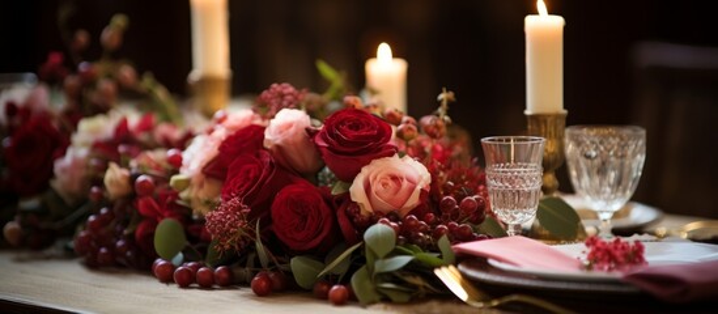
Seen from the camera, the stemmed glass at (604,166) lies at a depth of 1.95 m.
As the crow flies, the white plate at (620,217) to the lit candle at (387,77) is 0.37 m.
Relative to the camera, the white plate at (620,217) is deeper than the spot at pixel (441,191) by 0.28 m.
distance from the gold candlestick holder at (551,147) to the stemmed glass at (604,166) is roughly 0.07 m
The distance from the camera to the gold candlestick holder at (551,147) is 1.95 m.
